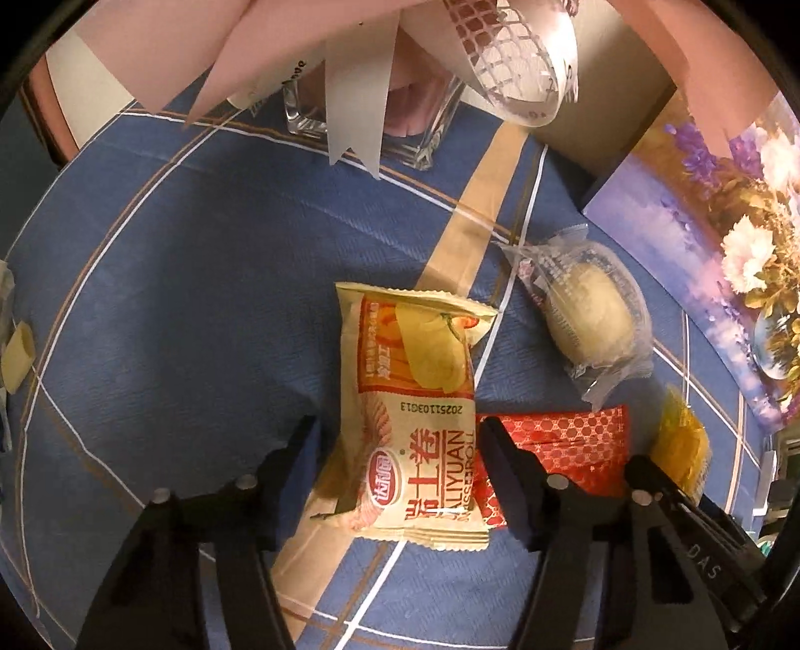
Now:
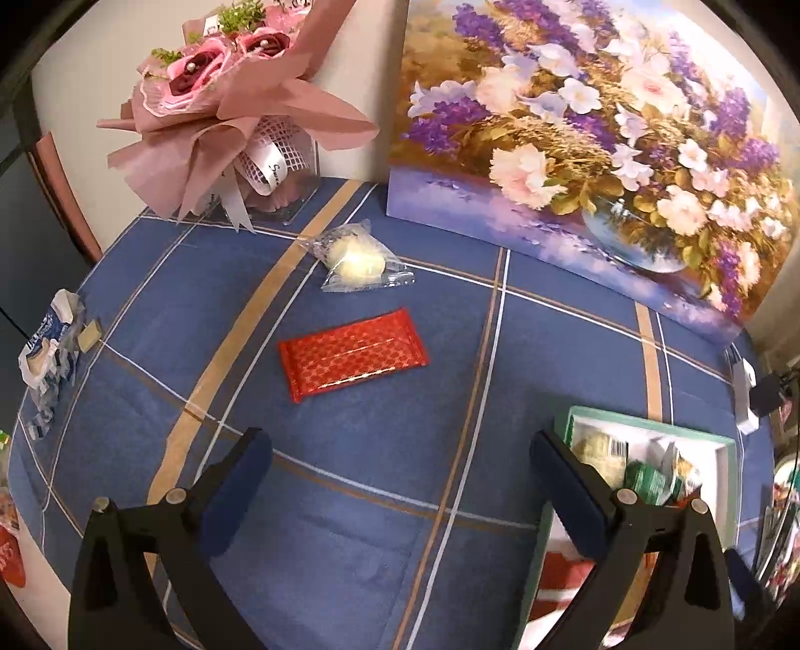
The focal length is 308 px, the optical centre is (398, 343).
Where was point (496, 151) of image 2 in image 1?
[744, 219]
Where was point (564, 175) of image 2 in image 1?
[772, 276]
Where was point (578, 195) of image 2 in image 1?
[768, 297]
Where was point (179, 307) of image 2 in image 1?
[182, 335]
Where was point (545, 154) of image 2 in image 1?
[774, 249]
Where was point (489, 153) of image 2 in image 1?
[738, 216]
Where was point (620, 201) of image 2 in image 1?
[787, 317]
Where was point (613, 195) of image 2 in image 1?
[787, 310]
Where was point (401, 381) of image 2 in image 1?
hidden
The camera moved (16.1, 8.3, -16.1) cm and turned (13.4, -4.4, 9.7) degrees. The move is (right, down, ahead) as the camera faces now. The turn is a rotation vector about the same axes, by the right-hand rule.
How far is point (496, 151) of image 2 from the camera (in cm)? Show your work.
Match in image 1: (744, 219)
Lens distortion: too large to triangulate
Depth by eye ≈ 26.9 cm
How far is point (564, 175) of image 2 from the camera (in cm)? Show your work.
Match in image 1: (772, 276)
Lens distortion: too large to triangulate
Depth by eye ≈ 25.9 cm
